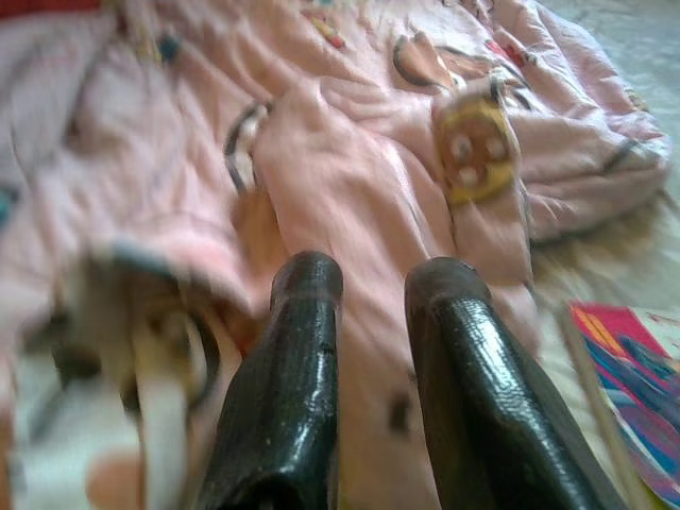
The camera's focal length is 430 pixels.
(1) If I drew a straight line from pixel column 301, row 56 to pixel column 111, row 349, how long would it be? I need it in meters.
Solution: 0.404 meters
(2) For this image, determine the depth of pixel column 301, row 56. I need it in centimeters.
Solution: 48.6 centimeters
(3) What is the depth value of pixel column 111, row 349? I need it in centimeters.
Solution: 19.0 centimeters
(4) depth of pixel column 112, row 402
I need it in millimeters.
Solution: 181 millimeters
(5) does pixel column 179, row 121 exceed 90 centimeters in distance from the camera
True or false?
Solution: false
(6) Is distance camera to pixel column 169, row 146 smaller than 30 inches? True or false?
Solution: true
